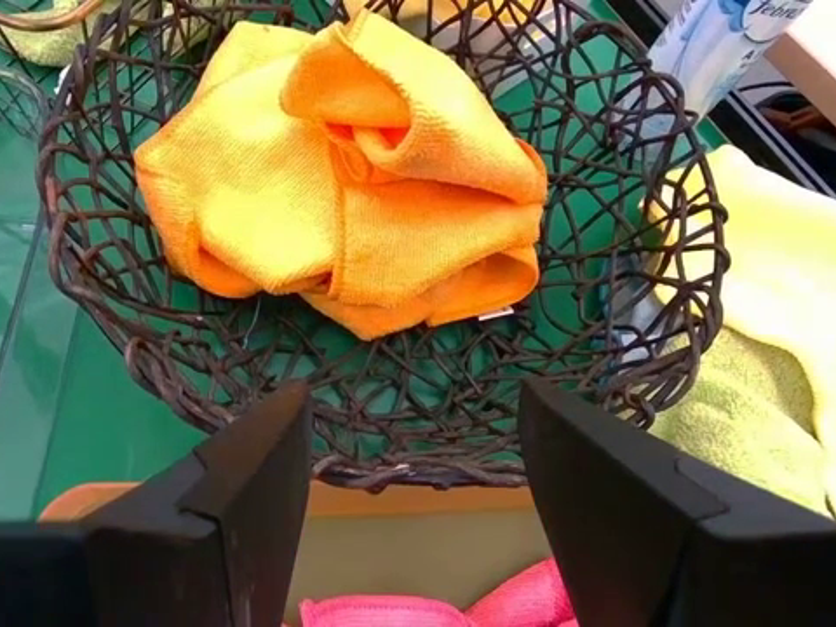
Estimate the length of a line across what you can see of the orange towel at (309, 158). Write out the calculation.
True size: about 20.1 cm
Edges: (175, 118), (539, 227)
Apparent size = sqrt((539 - 175)^2 + (227 - 118)^2) = 380 px
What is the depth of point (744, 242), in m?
0.36
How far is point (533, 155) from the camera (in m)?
0.32
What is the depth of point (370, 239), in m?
0.26
